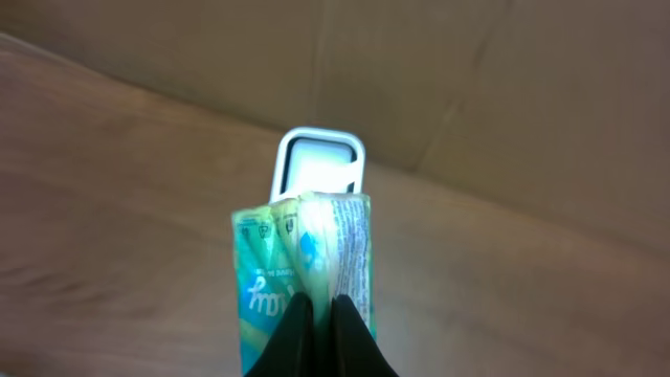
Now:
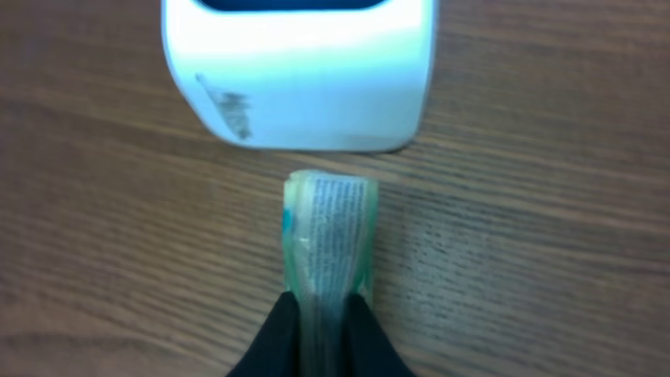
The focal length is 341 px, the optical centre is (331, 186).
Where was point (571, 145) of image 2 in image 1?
[411, 262]
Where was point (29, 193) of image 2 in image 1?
[177, 264]
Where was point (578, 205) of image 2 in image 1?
[411, 286]
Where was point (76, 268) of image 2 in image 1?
[202, 301]
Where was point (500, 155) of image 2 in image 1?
[385, 264]
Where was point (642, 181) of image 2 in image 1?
[434, 278]
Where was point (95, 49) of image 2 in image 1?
[210, 196]
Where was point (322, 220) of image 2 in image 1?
[323, 284]
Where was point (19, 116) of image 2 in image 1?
[170, 225]
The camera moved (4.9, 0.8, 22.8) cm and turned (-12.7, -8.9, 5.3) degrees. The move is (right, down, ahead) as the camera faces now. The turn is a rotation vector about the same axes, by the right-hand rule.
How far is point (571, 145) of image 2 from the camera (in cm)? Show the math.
Match in image 1: (411, 262)
Lens distortion: small
With the camera's turn undone = (411, 262) rotated by (12.7, 8.9, -5.3) degrees = (471, 177)
Parallax in x = 471 - 571 = -100 px
Pixels from centre = 471 - 331 = 140 px
Depth = (focal length * move right - pixels from centre * move ahead) / parallax = (341 * 4.9 - 140 * 22.8) / (-100) = (1670.9 - 3192) / (-100) = -1521.1 / (-100) = 15.2 cm
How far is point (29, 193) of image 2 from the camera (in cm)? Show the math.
Match in image 1: (177, 264)
Lens distortion: small
With the camera's turn undone = (177, 264) rotated by (12.7, 8.9, -5.3) degrees = (244, 195)
Parallax in x = 244 - 29 = 215 px
Pixels from centre = 244 - 331 = -87 px
Depth = (focal length * move right - pixels from centre * move ahead) / parallax = (341 * 4.9 - (-87) * 22.8) / 215 = (1670.9 - (-1983.6)) / 215 = 3654.5 / 215 = 17.0 cm
